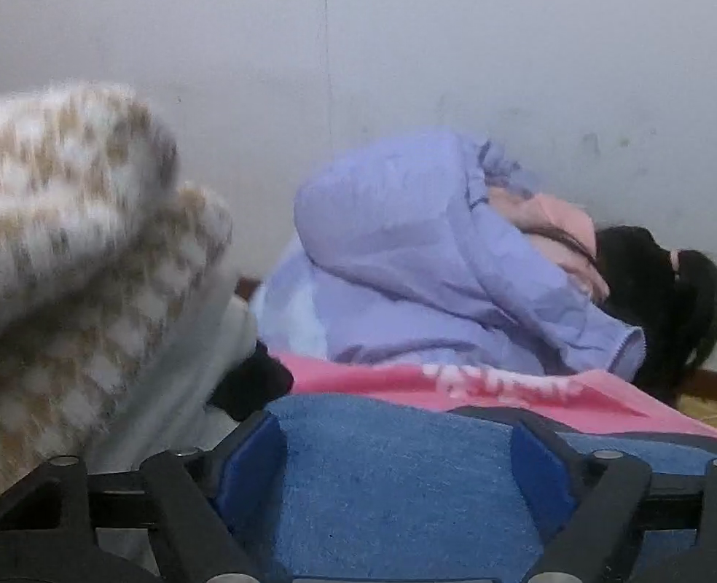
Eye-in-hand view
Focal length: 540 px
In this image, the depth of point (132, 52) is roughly 1.021 m.
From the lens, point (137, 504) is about 0.090 m away.
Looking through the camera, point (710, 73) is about 0.672 m away.
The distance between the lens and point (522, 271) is 0.405 m.
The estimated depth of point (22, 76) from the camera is 1.172 m.
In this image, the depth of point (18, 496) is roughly 0.075 m.
